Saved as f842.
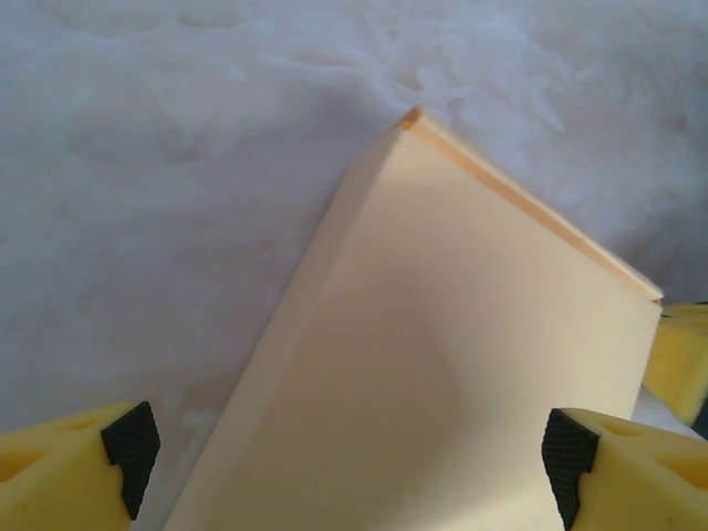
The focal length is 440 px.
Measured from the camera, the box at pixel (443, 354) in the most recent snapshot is 10.8cm away.
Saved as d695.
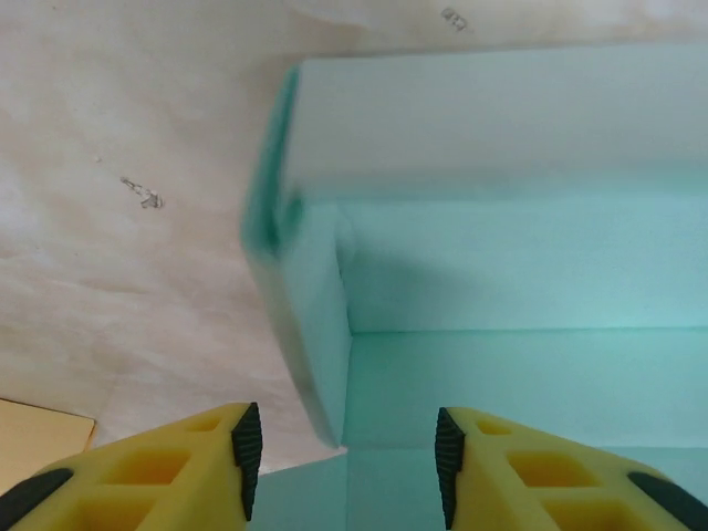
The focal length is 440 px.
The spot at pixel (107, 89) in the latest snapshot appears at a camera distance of 9.3cm.
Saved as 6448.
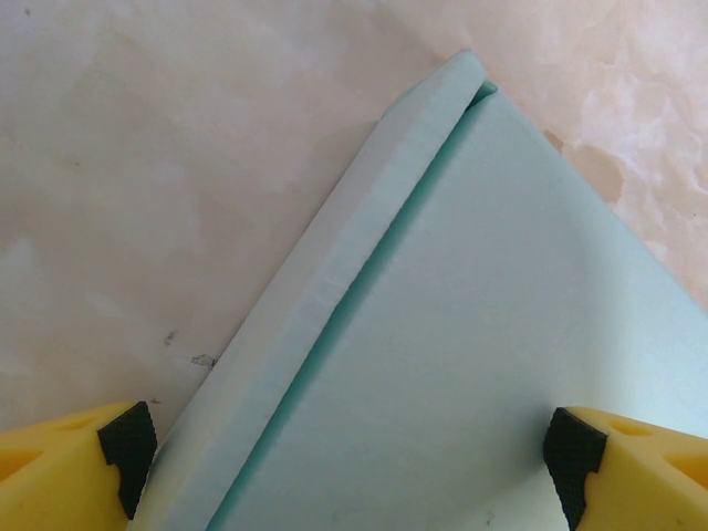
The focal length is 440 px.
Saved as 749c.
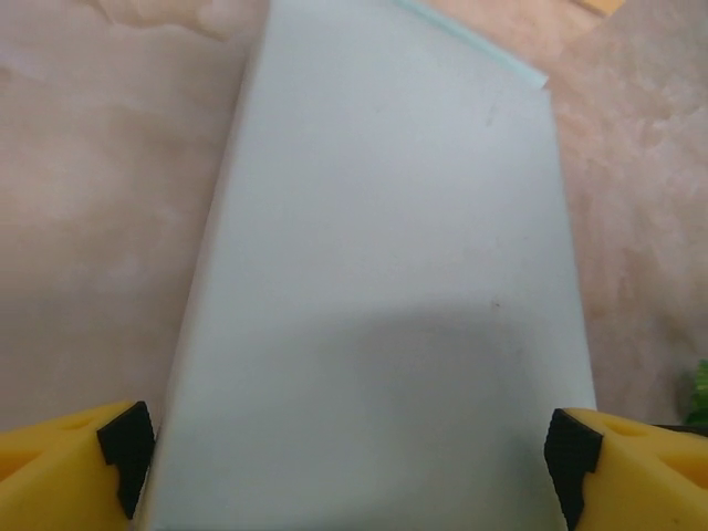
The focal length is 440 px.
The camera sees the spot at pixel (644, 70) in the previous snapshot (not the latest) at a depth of 14.9cm.
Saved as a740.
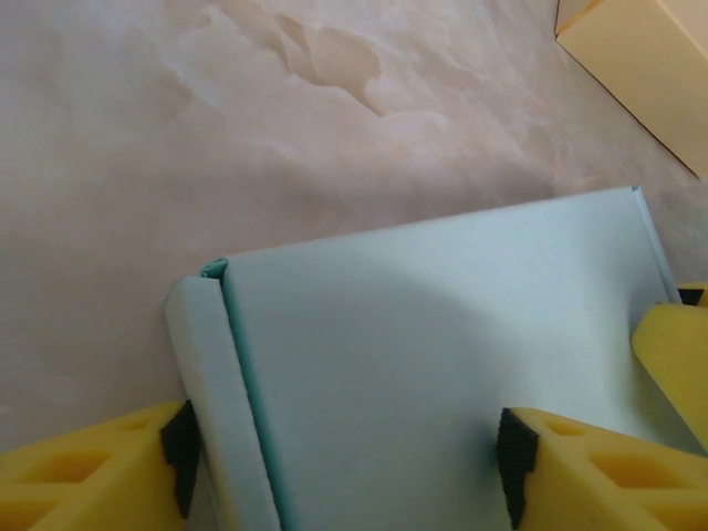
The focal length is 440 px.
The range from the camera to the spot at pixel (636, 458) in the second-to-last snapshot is 6.7cm.
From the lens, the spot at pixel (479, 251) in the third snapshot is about 8.3cm away.
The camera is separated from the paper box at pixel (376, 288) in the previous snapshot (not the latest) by 10.9cm.
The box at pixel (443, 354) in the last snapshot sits 9.3cm from the camera.
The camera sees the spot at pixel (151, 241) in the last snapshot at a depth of 10.6cm.
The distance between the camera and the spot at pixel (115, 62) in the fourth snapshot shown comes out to 13.2cm.
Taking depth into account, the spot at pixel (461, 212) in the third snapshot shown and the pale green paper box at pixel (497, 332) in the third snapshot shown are 2.4cm apart.
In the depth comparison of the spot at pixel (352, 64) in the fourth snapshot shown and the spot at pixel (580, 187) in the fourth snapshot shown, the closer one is the spot at pixel (352, 64) in the fourth snapshot shown.
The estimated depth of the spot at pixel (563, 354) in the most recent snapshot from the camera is 11.3cm.
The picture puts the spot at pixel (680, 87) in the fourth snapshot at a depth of 29.3cm.
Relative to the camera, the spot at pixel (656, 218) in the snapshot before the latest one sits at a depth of 24.3cm.
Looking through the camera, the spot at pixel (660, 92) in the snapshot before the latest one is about 28.0cm away.
